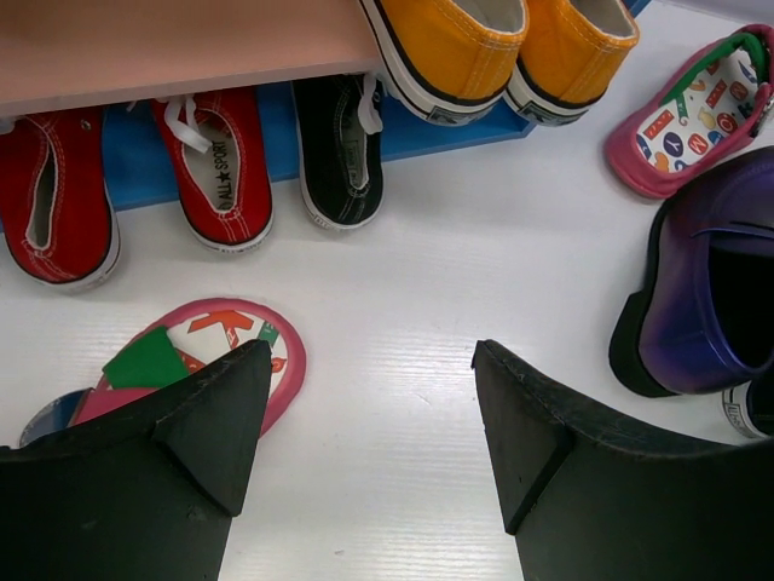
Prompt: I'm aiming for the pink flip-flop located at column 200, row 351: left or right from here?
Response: Left.

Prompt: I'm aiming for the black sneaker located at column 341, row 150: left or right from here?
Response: Left.

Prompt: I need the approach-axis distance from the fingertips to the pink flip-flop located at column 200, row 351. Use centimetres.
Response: Roughly 9.3cm.

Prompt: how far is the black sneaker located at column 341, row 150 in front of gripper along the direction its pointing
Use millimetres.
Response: Roughly 211mm.

